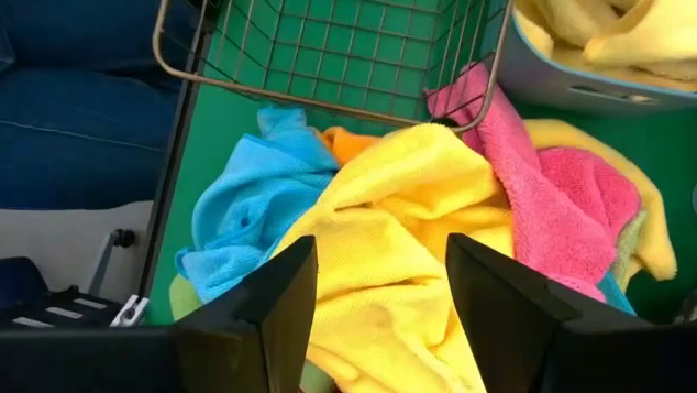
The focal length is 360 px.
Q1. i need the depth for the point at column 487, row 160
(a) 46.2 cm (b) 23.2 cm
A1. b

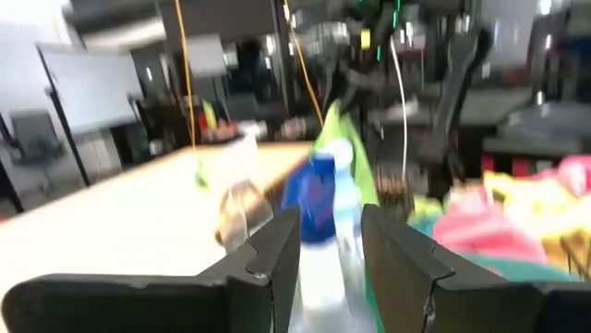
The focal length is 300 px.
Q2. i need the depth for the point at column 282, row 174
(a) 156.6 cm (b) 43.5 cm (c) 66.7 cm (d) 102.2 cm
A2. d

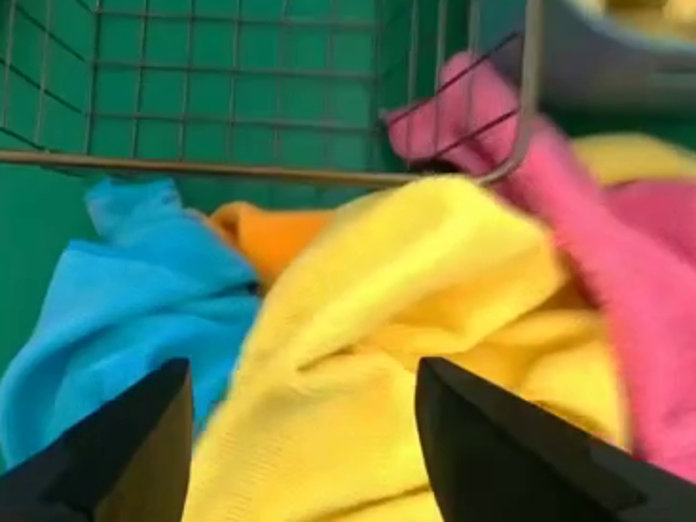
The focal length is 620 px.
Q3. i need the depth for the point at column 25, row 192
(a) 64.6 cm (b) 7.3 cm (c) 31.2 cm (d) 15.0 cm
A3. c

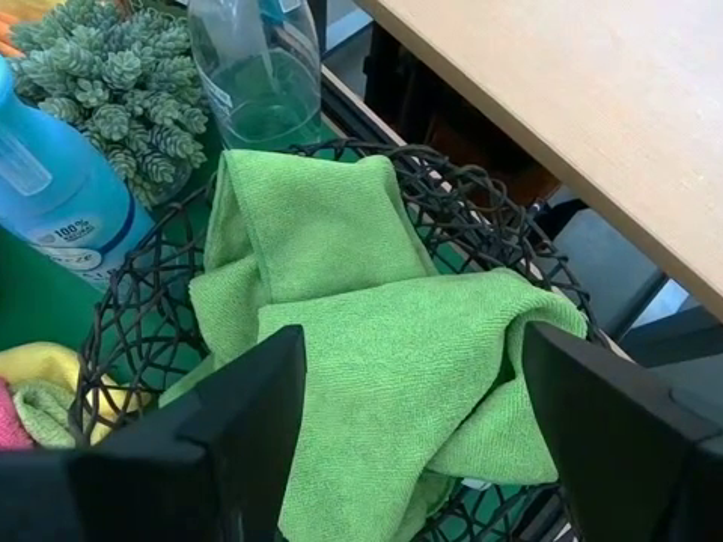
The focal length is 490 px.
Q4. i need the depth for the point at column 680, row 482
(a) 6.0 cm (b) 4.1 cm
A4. a

